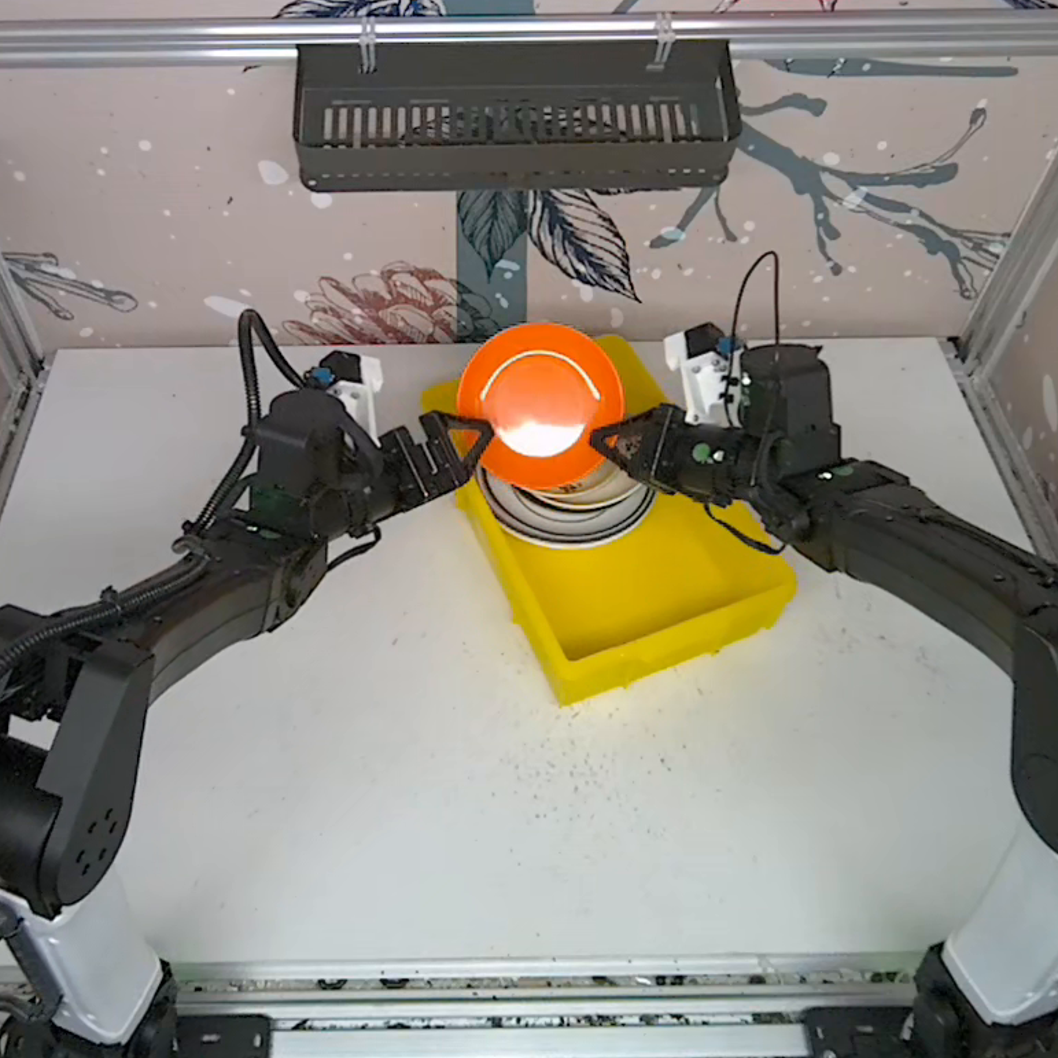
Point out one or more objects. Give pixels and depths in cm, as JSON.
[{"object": "black hanging wire basket", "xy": [372, 117], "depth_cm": 97.1}]
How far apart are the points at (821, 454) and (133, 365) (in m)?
0.85
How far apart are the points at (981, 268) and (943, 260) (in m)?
0.05
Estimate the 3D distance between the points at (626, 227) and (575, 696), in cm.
55.3
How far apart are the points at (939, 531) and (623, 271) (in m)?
0.67
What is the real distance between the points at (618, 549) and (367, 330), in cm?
46.1
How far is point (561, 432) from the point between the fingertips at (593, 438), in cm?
2.9
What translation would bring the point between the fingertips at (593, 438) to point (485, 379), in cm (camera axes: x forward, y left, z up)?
-0.2, 10.0, 5.4
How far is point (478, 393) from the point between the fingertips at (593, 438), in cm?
11.4
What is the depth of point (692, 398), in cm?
84.8
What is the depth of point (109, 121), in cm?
105.9
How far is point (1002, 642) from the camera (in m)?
0.55
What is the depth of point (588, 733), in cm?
92.8
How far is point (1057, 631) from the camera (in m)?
0.50
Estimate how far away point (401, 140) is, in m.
1.09
